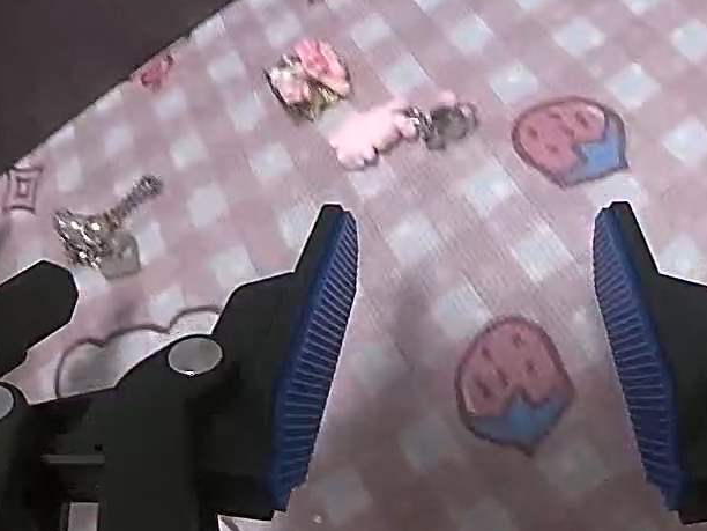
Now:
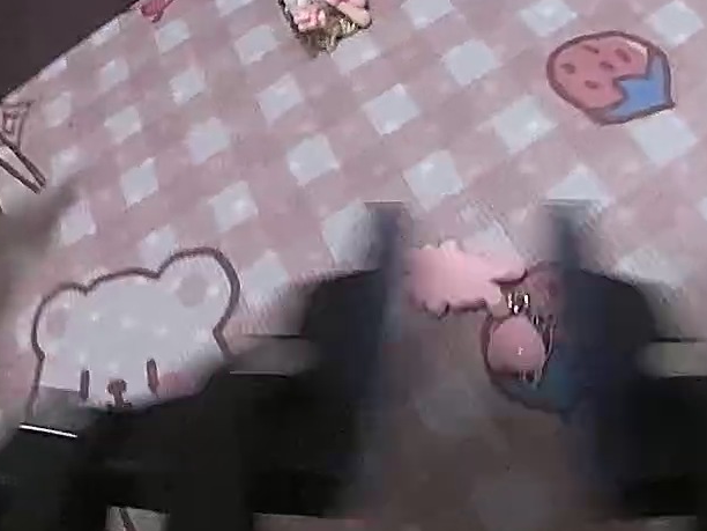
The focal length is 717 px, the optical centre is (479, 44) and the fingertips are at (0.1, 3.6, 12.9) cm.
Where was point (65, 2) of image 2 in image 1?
[70, 71]
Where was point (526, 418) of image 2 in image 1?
[493, 453]
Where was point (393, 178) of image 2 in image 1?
[375, 240]
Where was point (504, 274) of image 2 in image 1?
[473, 326]
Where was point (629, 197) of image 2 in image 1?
[585, 254]
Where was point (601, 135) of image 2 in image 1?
[560, 197]
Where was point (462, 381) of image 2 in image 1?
[439, 421]
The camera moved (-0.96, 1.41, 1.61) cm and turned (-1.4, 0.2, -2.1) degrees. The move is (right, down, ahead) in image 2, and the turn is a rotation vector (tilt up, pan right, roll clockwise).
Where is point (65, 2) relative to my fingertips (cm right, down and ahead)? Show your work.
Match in image 1: (70, 71)
Lens distortion: too large to triangulate
Depth ≈ 21.7 cm
Right of the camera ≈ -14.3 cm
Down from the camera ≈ -1.4 cm
From the fingertips = (right, down, depth) − fingertips = (-14.3, -1.4, 21.7) − (0.1, 3.6, 12.9) = (-14.4, -5.0, 8.8) cm
Between the fingers? no
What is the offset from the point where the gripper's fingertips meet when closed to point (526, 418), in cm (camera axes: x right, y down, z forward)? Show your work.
Match in image 1: (493, 453)
Lens distortion: too large to triangulate
Depth ≈ 12.8 cm
Right of the camera ≈ 0.9 cm
Down from the camera ≈ 7.4 cm
From the fingertips = (right, down, depth) − fingertips = (0.9, 7.4, 12.8) − (0.1, 3.6, 12.9) = (0.8, 3.8, -0.1) cm
Between the fingers? no
